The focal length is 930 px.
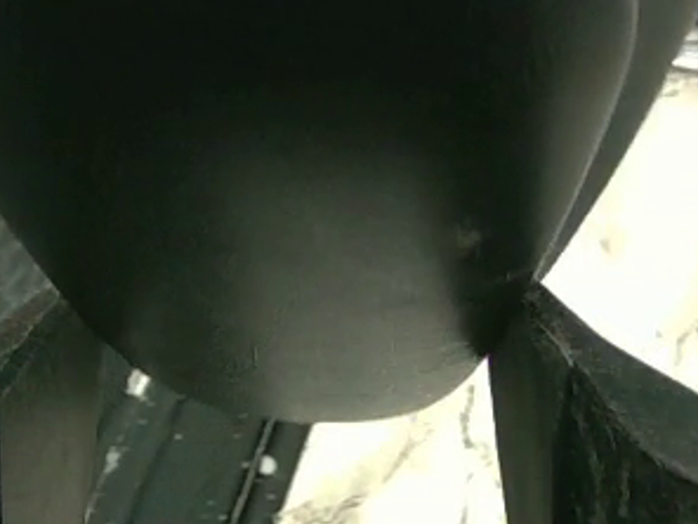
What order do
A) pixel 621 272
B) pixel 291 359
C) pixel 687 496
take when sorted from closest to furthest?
pixel 687 496 < pixel 291 359 < pixel 621 272

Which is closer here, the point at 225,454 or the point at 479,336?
the point at 479,336

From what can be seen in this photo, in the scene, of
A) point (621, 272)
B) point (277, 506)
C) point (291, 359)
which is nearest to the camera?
point (291, 359)

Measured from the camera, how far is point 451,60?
0.074 meters

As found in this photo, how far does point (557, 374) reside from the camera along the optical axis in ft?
0.320

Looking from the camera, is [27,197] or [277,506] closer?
[27,197]

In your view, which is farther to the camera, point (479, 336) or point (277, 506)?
point (277, 506)

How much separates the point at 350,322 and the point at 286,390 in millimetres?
21

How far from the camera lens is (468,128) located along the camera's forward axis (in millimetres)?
81

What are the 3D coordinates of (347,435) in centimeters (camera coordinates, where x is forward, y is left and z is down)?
(43.8, 0.1, 7.9)

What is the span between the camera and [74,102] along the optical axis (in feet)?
0.254

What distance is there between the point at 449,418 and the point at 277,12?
38.4 cm

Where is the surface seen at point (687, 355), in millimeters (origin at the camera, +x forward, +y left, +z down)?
(442, -160, 43)

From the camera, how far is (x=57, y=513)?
0.107 metres

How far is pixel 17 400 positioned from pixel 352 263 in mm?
37

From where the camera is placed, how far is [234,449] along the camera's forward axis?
17.34 inches

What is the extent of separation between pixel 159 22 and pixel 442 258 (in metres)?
0.043

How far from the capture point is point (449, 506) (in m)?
0.418

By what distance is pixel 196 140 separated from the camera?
0.081m

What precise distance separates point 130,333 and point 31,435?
23 mm

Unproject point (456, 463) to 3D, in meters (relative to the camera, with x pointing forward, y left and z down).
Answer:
(0.427, -0.048, 0.090)

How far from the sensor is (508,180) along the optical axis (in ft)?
0.294

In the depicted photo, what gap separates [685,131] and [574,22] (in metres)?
0.463
